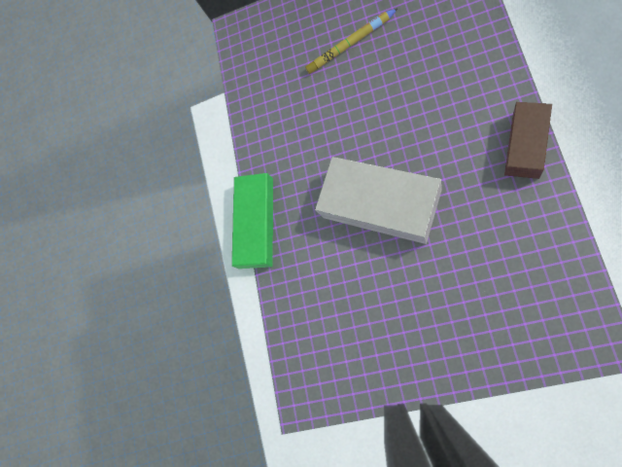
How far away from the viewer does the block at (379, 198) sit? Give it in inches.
18.1 inches
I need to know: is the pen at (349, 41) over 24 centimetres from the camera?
yes
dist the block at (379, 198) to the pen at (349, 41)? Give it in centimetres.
20.2 centimetres
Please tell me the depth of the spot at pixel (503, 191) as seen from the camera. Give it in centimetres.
46.1 centimetres
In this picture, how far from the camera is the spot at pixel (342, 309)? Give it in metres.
0.480 metres
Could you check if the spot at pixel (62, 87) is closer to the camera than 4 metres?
yes
